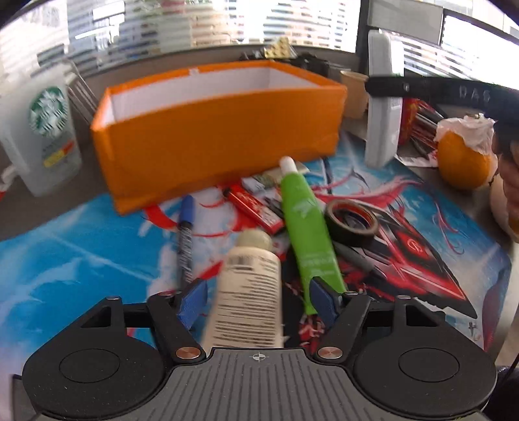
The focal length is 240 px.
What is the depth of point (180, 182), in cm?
23.5
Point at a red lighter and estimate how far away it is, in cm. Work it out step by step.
Position in the image: (253, 206)
Endpoints: (248, 218), (261, 202)
Size in the image = sqrt((261 - 248)**2 + (218 - 202)**2) = 21 px
Actual size ~ 2.0 cm
Distance from the camera = focal length * actual size / size in the image = 240 * 2.0 / 21 = 22.9 cm
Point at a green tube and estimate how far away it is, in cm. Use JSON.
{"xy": [305, 223], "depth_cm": 20.1}
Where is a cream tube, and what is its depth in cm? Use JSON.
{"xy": [250, 291], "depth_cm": 12.9}
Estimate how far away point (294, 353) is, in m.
0.06
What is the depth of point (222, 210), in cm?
24.0
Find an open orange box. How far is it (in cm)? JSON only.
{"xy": [214, 136], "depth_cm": 21.9}
